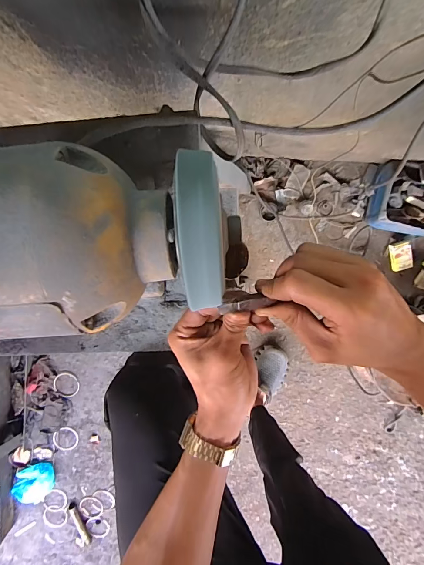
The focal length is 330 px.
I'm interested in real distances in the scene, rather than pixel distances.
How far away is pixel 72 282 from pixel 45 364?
3.942 ft

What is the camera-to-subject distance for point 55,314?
0.201m

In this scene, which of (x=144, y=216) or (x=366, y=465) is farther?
(x=366, y=465)

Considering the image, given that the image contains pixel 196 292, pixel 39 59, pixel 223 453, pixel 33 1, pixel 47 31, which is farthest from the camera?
pixel 39 59

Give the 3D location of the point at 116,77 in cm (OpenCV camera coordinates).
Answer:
(-18.7, -39.3, 65.4)

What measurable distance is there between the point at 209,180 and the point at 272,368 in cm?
103.8

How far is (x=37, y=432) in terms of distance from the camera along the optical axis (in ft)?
4.037

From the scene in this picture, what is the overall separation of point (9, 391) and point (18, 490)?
0.429 m

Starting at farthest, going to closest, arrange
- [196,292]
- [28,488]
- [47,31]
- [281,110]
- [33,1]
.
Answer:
[28,488] → [281,110] → [47,31] → [33,1] → [196,292]

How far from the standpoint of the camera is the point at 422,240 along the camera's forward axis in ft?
3.672

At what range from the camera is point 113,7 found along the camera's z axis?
0.478m

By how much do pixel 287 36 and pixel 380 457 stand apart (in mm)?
1374

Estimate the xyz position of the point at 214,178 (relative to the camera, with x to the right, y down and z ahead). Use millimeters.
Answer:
(1, -60, 200)

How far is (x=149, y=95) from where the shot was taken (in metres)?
0.725

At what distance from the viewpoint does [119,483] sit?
0.357 metres

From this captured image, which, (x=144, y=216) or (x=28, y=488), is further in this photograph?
(x=28, y=488)

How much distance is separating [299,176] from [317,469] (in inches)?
42.34

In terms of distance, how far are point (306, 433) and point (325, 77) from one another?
1.127m

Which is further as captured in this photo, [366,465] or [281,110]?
[366,465]

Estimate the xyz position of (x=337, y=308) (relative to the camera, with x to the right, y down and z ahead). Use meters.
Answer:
(0.080, 0.018, 0.220)

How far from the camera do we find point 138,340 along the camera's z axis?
380mm

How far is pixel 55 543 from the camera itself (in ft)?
4.264

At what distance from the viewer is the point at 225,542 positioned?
0.355m
